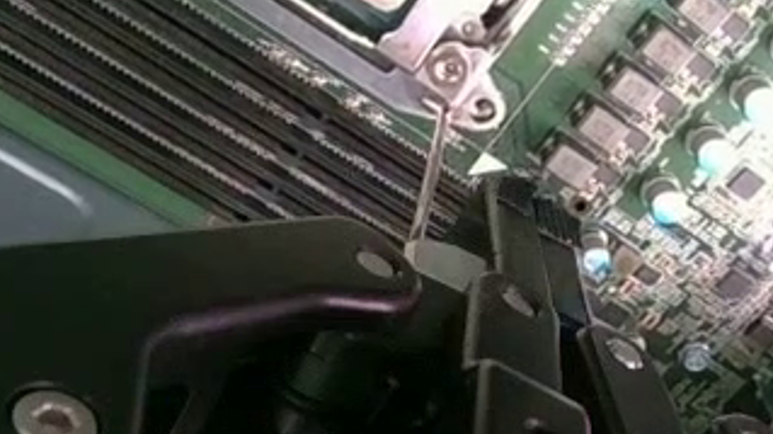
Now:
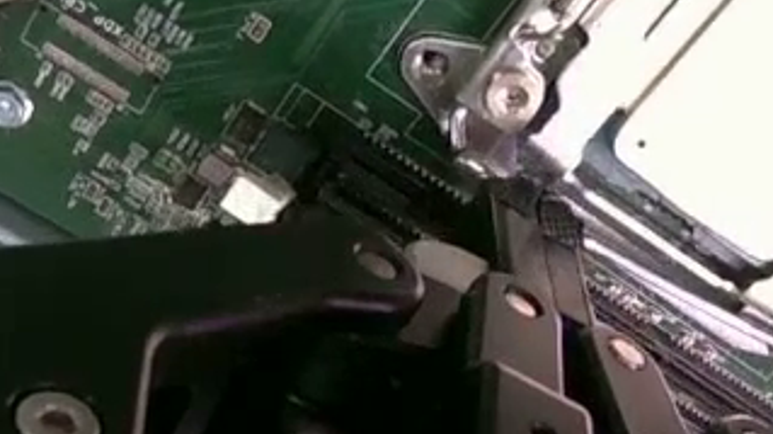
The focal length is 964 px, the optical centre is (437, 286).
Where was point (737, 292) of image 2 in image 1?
[376, 47]
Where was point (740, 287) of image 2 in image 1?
[374, 41]
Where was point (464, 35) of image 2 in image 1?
out of view
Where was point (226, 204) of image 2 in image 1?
out of view
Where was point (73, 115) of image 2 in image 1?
out of view
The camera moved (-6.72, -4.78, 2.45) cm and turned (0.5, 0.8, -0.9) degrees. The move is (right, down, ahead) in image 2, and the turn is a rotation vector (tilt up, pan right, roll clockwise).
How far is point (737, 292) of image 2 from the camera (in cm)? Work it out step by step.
Same point in image 1: (376, 47)
Lens distortion: small
With the camera's turn undone = (376, 47) rotated by (-0.5, -0.8, 0.9) degrees = (366, 55)
Disparity in x = 366 − 737 = -371 px
Pixels from centre = 366 − 437 = -71 px
Depth = (focal length × move right − pixels from centre × move ahead) ÷ disparity = (964 × (-6.72) − (-71) × 2.45) ÷ (-371) = (-6478.08 − (-173.95)) ÷ (-371) = -6304.13 ÷ (-371) = 17.0 cm
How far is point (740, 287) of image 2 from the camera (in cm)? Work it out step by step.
Same point in image 1: (374, 41)
Lens distortion: small
With the camera's turn undone = (374, 41) rotated by (-0.5, -0.8, 0.9) degrees = (364, 49)
Disparity in x = 364 − 740 = -376 px
Pixels from centre = 364 − 437 = -73 px
Depth = (focal length × move right − pixels from centre × move ahead) ÷ disparity = (964 × (-6.72) − (-73) × 2.45) ÷ (-376) = (-6478.08 − (-178.85)) ÷ (-376) = -6299.23 ÷ (-376) = 16.8 cm
